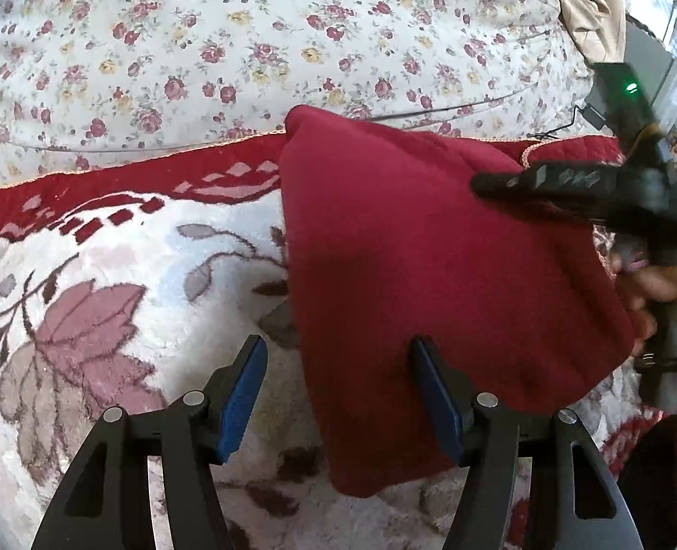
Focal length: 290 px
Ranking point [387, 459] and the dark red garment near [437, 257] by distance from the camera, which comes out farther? dark red garment near [437, 257]
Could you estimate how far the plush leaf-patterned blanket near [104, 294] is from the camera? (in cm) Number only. 14.1
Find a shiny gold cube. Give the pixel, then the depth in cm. Shiny gold cube not visible.
